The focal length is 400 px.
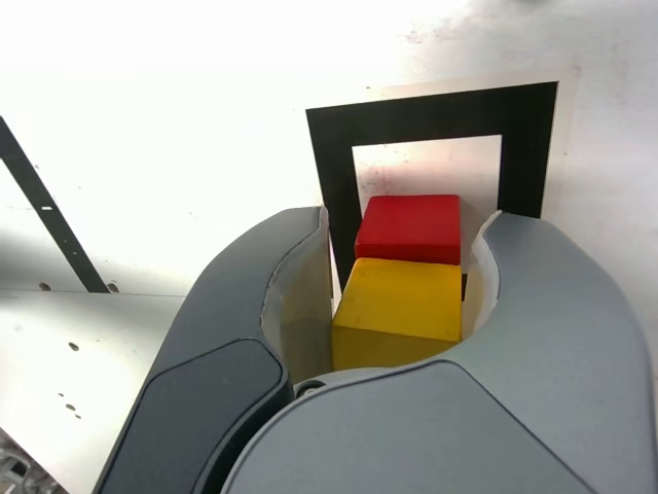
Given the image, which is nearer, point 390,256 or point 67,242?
point 390,256

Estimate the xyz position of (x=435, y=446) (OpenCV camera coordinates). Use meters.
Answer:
(0.014, 0.026, 0.052)

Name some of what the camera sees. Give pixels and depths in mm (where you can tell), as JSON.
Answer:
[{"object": "red cube", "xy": [410, 230], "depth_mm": 160}, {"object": "strip", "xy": [41, 210], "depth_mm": 249}, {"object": "yellow cube", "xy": [400, 308]}]

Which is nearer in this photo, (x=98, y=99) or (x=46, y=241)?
(x=98, y=99)

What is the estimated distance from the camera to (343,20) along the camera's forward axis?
0.149 metres

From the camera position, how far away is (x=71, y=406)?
1.333ft

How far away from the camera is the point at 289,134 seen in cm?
18.1

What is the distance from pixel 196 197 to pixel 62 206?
97 millimetres

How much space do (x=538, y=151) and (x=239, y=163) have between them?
0.132 meters

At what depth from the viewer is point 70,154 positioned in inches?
8.58

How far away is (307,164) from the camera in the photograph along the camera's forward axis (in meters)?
0.187

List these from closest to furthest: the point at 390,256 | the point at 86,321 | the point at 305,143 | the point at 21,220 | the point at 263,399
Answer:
1. the point at 263,399
2. the point at 390,256
3. the point at 305,143
4. the point at 21,220
5. the point at 86,321

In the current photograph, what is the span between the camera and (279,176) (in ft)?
0.638

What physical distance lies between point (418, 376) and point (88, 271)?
0.275 m

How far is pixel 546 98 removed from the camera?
0.486ft

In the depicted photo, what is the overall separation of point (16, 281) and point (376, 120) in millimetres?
298

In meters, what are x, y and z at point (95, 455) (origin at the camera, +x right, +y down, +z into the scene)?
(-0.274, 0.246, 0.471)

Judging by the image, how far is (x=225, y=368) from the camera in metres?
0.070
